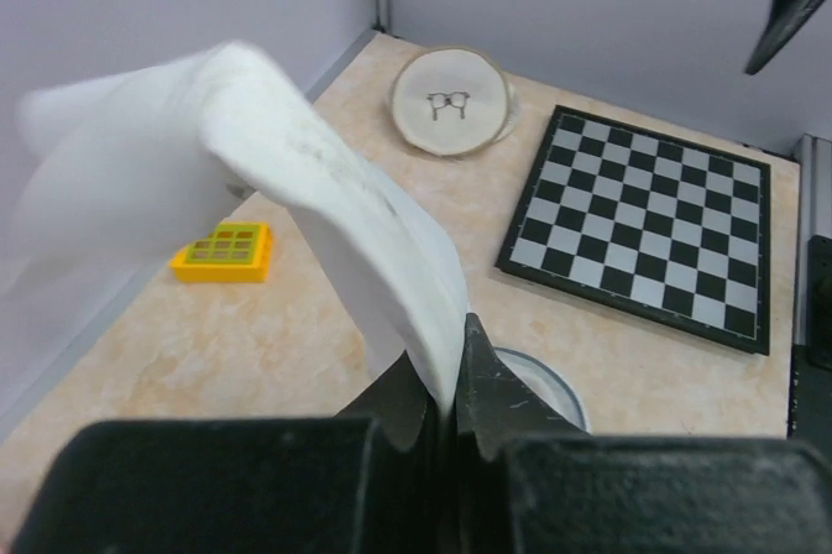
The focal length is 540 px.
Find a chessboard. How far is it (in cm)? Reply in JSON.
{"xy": [640, 226], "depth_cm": 67.4}
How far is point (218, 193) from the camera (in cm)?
10.1
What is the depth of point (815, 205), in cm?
74.2
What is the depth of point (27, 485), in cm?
48.0
